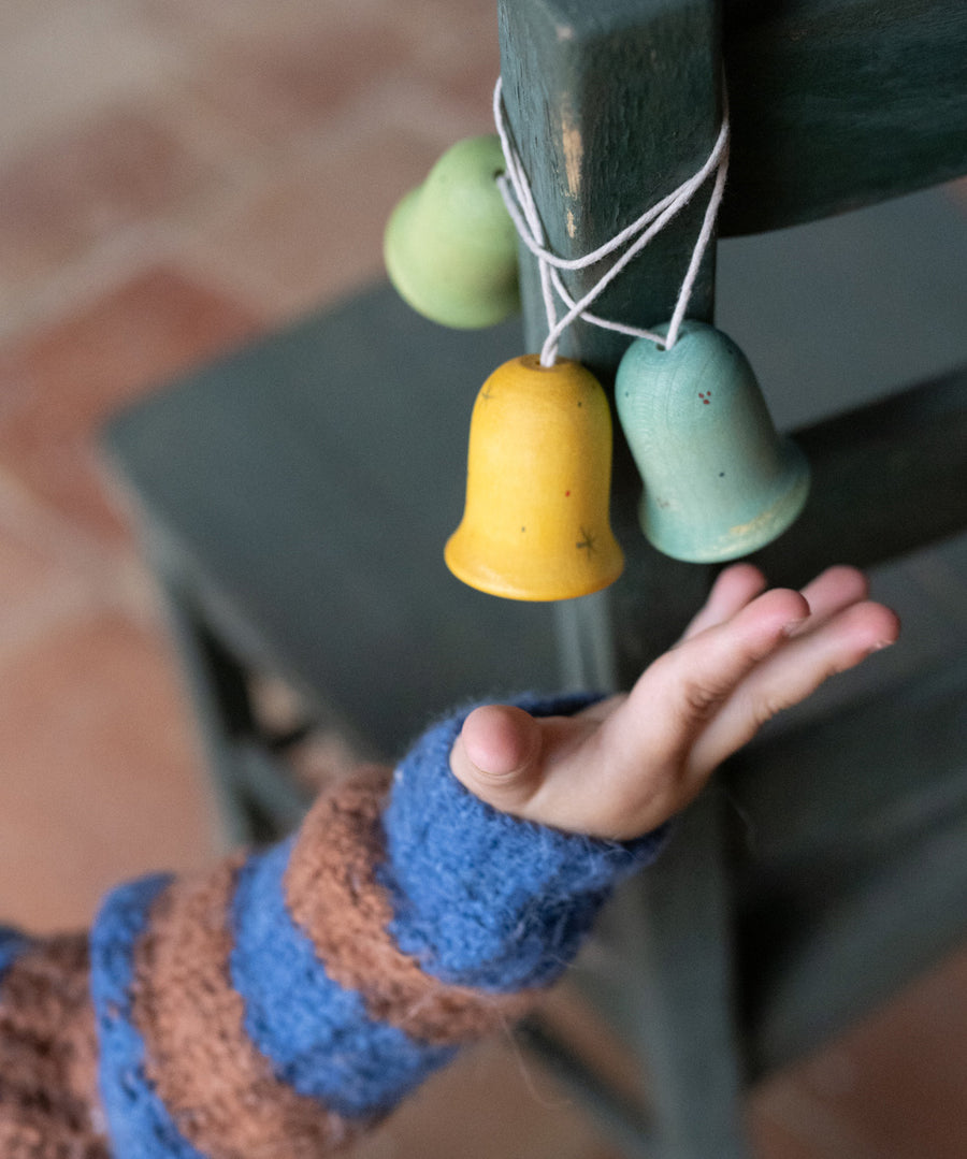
From this vantage point, how far off is the light blue wooden bell at pixel 705,449? About 17.2 inches
How much distance separates the camera from the wooden bell at pixel 537,487? About 17.3 inches
In this picture, how far from the camera is the spot at pixel 889,37? About 16.1 inches
What depth does the camera see the spot at pixel 852,724 at? About 23.0 inches
Tell me how far into the scene the spot at pixel 820,132 sits, measured from the camera. About 16.5 inches
I need the actual distance from the light blue wooden bell at pixel 705,449 to the wooden bell at pixel 537,487, not the on-screen one. About 1.5 inches
What's the distance to the spot at pixel 872,162 from the camera position? About 16.9 inches
